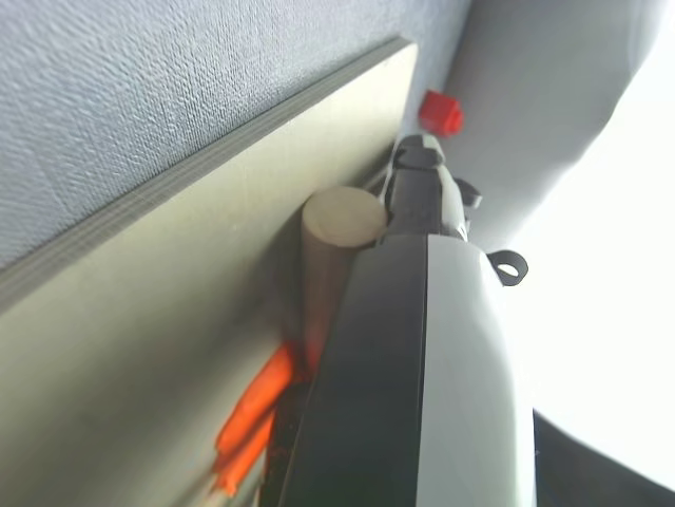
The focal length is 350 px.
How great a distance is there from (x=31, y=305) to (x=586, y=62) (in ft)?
0.729

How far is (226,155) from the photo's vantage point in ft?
0.210

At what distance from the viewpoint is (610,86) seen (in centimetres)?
17.2

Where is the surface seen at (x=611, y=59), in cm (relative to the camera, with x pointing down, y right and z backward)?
(-10.2, 12.2, -16.6)

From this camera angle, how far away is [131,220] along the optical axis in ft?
0.173

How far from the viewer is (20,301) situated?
4.3 centimetres

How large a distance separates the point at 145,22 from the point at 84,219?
2.8cm

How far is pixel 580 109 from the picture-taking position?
17.9 cm

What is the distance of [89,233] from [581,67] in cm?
21.1

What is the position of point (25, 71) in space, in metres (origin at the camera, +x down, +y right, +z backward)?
(-0.022, -0.036, -0.036)

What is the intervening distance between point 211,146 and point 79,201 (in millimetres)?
24

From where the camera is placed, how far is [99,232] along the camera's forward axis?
50 mm

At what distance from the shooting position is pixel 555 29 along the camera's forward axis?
16.0 centimetres

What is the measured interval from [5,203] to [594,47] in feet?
0.722

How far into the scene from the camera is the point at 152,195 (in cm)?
5.6

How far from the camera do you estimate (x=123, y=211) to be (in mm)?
53

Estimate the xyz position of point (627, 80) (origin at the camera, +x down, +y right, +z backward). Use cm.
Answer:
(-9.5, 13.4, -17.2)

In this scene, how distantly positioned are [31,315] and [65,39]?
0.034 meters
